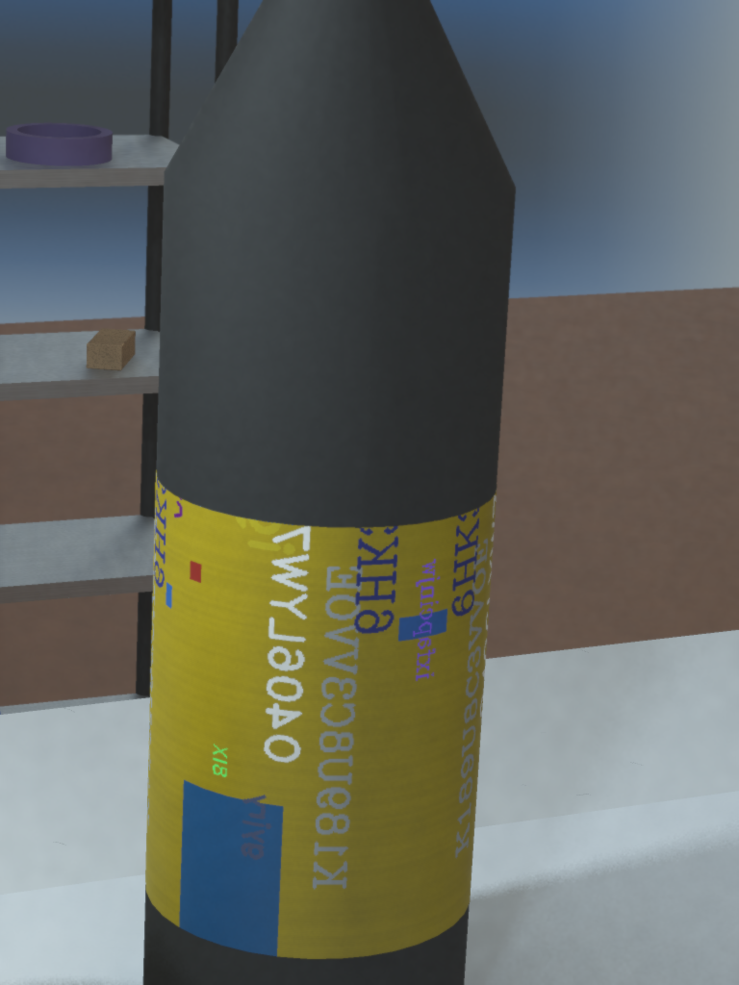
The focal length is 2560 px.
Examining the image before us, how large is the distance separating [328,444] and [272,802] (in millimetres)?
94

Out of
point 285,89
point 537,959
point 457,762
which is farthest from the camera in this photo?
point 537,959

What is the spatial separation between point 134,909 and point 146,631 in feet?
6.082

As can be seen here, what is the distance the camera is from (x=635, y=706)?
37.41 inches

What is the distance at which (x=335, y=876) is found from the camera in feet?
2.119

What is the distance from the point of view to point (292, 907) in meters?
0.648

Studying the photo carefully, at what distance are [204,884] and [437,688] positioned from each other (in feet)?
0.260

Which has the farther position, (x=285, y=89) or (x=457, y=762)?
(x=457, y=762)

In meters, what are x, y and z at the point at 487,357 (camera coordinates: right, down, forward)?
(0.029, -0.033, 0.631)

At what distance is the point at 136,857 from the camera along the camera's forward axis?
802 mm

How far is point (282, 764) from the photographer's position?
0.638m

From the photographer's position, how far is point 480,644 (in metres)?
0.659

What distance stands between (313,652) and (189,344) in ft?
0.267

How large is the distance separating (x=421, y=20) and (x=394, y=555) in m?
0.129

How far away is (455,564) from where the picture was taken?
0.638 m

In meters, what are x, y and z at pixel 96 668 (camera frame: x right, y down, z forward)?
(-0.351, 0.226, 3.295)

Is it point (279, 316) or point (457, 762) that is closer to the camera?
point (279, 316)

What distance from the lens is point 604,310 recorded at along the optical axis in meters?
5.570

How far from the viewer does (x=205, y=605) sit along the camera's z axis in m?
0.636

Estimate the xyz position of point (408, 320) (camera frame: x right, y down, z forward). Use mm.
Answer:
(9, -41, 609)

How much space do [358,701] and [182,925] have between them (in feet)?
0.269

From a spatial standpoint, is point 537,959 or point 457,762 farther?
point 537,959

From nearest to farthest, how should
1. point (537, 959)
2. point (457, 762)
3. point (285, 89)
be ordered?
point (285, 89), point (457, 762), point (537, 959)
